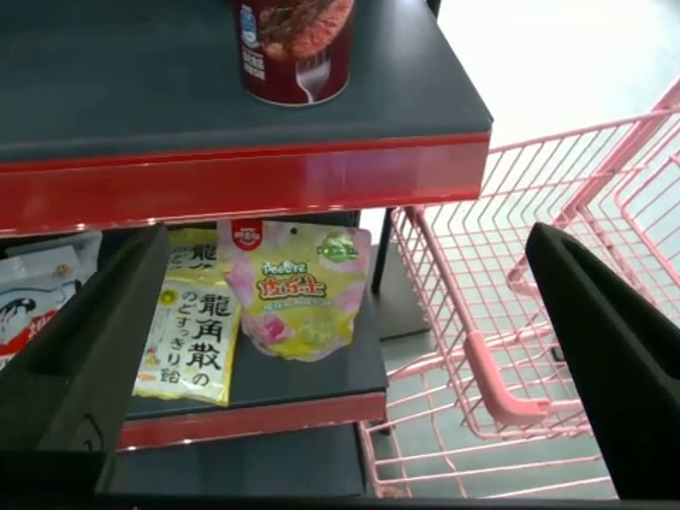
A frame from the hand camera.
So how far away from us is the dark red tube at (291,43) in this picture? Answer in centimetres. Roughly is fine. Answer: 25
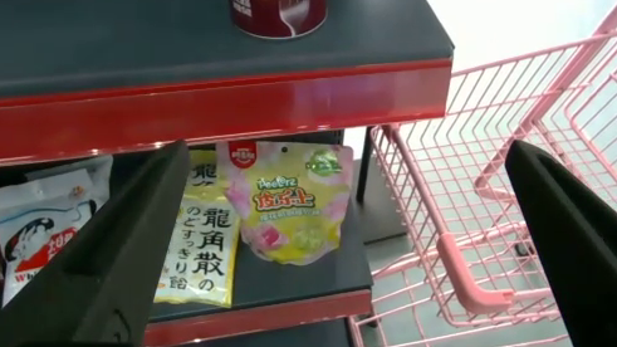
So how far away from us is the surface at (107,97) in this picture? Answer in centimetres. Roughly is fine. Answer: 25
